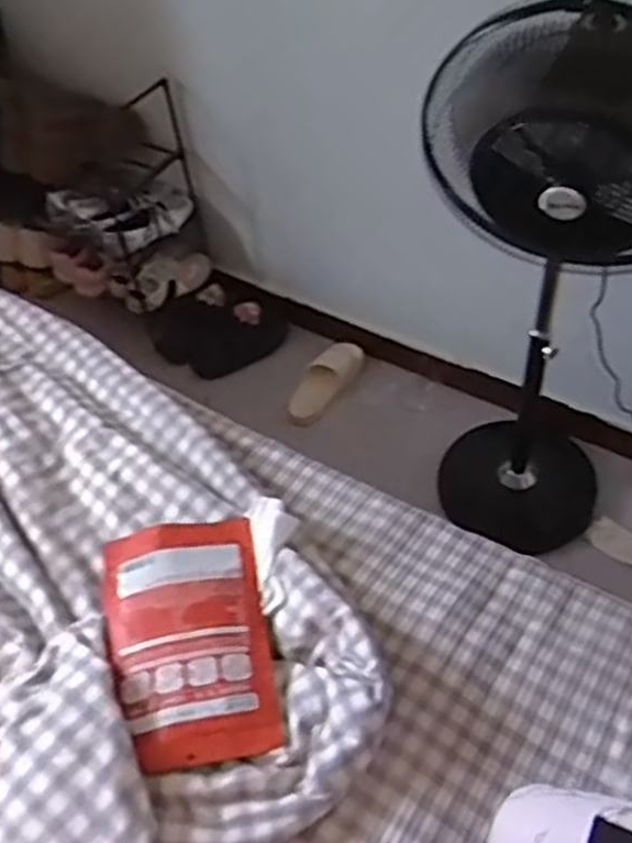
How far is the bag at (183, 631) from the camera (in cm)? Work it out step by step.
Edges: (166, 523), (212, 767)
Physical size ~ 30.7 cm
Apparent size = sqrt((212 - 166)**2 + (767 - 523)**2) = 248 px
Focal length ~ 820 px
Depth = focal length * physical size / apparent size = 820 * 30.7 / 248 = 101.5 cm
